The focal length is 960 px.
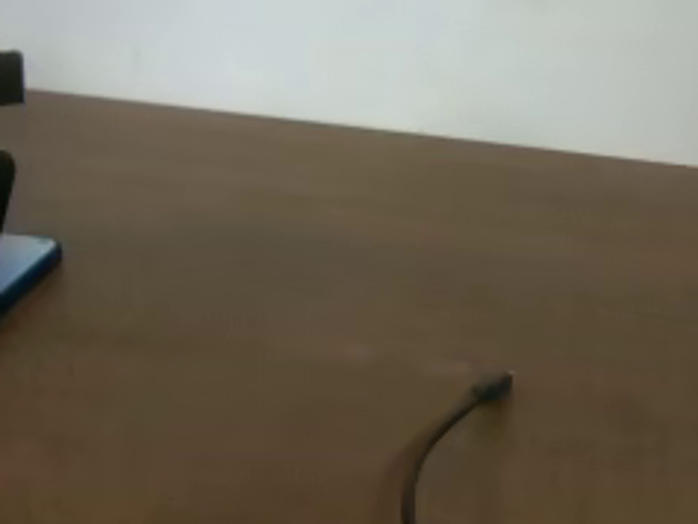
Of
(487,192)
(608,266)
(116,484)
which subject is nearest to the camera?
(116,484)

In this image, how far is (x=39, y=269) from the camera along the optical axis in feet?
1.588

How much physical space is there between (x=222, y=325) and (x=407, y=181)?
6.93 inches

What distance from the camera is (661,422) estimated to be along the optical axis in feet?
1.222

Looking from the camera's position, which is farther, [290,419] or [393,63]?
[393,63]

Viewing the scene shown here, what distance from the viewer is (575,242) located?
507 mm

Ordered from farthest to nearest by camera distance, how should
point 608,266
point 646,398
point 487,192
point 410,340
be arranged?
point 487,192 → point 608,266 → point 410,340 → point 646,398

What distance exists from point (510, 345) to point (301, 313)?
0.098 metres

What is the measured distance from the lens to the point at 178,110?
2.232 feet

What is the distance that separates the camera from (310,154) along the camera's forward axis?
0.615 metres

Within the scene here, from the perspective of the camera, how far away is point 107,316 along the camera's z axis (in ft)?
1.499

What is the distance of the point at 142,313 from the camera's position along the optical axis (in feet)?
1.504

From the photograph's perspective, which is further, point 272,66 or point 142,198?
point 272,66

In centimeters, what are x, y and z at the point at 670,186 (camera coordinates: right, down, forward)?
(19.7, -4.7, 56.5)

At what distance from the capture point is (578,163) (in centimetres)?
59.8

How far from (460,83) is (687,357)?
0.889 ft

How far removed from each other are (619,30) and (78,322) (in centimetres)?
34.7

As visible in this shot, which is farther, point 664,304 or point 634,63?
point 634,63

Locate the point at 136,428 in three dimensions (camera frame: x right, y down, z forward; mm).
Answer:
(-78, 64, 387)

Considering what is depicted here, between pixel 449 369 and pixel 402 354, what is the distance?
23 millimetres

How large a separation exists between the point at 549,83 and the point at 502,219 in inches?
4.62

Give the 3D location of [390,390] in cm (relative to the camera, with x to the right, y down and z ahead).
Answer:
(1.9, 5.3, 40.1)

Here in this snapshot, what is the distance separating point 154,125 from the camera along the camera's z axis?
2.146ft
